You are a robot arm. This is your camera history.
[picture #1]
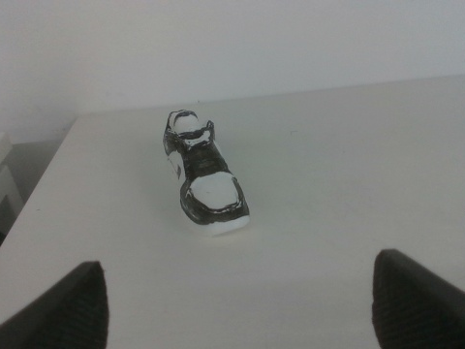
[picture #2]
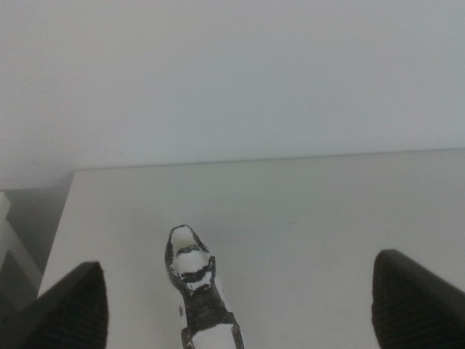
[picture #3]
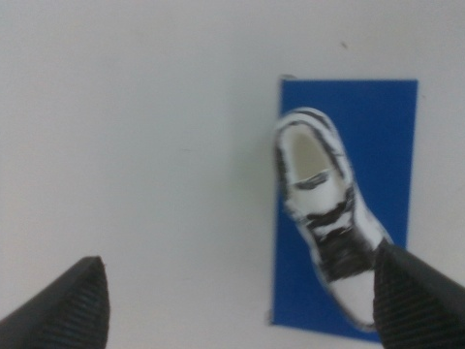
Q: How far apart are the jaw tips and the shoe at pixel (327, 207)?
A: 178 mm
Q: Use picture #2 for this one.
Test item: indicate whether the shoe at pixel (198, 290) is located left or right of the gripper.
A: left
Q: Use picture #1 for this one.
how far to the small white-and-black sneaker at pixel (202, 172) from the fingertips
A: 263 mm
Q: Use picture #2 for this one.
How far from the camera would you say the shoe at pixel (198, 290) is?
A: 419 mm
